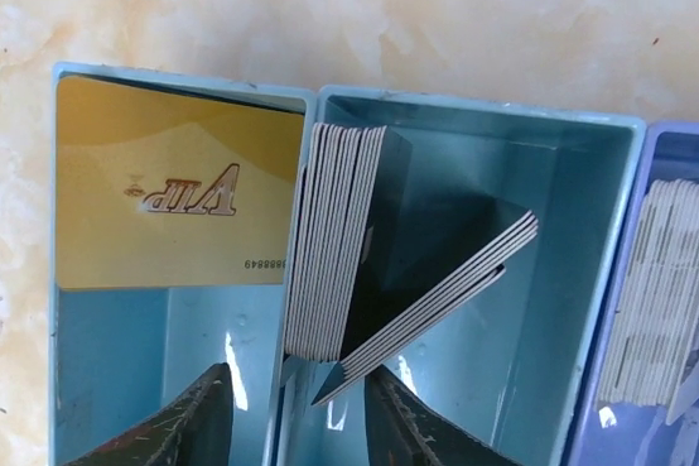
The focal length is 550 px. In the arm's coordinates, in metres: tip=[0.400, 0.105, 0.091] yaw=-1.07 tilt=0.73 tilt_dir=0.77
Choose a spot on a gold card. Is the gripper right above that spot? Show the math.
Gold card: pixel (177, 162)
Where the gripper would land: (298, 373)
Offset right in the image ≈ -0.037 m
Offset up in the image ≈ 0.058 m
Image right, in the arm's axes = (cos(yaw), sin(yaw)) = (cos(-1.07), sin(-1.07)) = (0.480, -0.877)
Image up, in the arm's axes = (-sin(yaw), cos(yaw)) = (0.877, 0.480)
Move = offset right × image right + offset up × image up = -0.037 × (0.480, -0.877) + 0.058 × (0.877, 0.480) = (0.033, 0.060) m
Target = tip + move = (0.400, 0.105) + (0.033, 0.060) = (0.433, 0.165) m
Distance to move = √(0.033² + 0.060²) = 0.068 m
Lined up (within 0.02 m)? 0.068 ≥ 0.02, so no
